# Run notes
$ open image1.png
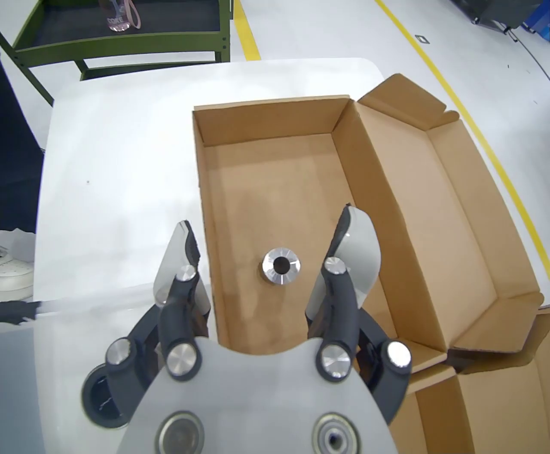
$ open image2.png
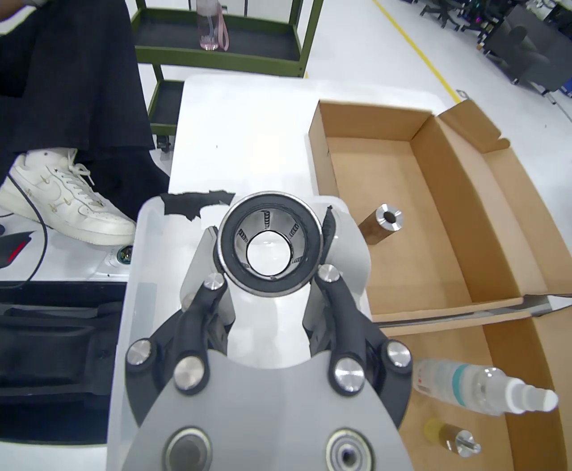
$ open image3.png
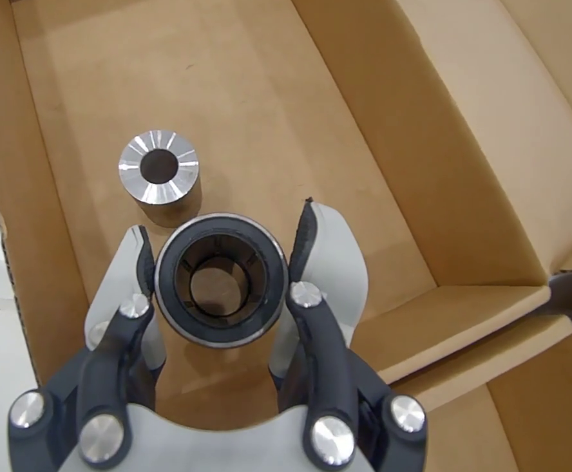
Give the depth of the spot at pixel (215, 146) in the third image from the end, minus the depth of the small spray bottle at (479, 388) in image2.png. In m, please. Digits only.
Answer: 0.147
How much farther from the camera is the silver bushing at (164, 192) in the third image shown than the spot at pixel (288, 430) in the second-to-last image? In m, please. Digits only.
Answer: 0.086
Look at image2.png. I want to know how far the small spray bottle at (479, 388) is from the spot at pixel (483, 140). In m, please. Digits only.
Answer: 0.467
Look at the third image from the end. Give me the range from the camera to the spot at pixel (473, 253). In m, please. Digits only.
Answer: 0.286
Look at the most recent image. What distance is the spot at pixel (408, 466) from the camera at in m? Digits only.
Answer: 0.066
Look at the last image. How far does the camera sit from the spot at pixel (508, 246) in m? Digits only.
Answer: 0.156
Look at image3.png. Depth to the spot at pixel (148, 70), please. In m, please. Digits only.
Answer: 0.192
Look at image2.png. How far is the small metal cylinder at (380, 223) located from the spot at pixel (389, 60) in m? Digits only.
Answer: 2.294
